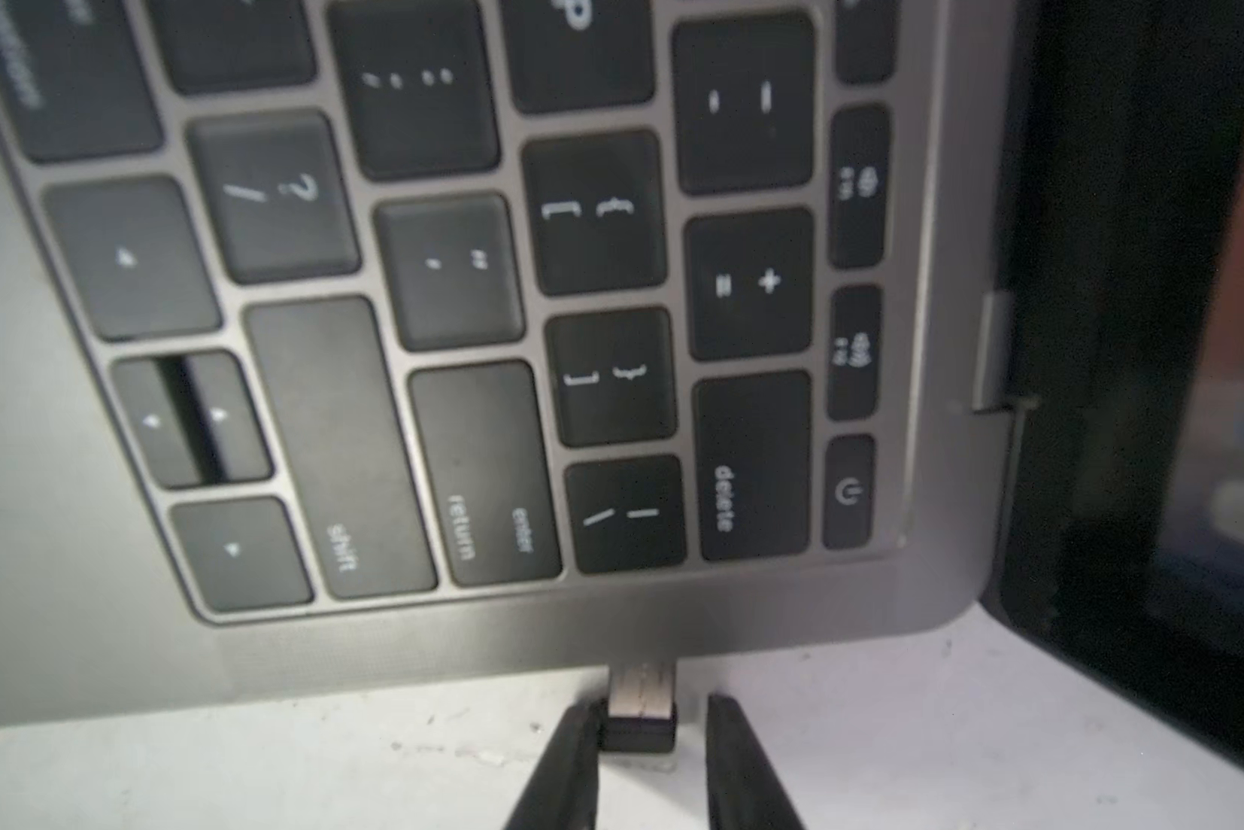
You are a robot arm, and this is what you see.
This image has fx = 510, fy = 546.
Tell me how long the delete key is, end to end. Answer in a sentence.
My estimate is 28 millimeters.

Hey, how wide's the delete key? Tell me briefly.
17 millimeters

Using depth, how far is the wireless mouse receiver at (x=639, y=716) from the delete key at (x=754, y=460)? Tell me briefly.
About 51 millimeters, straight-line.

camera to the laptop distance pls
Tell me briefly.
86 millimeters or so.

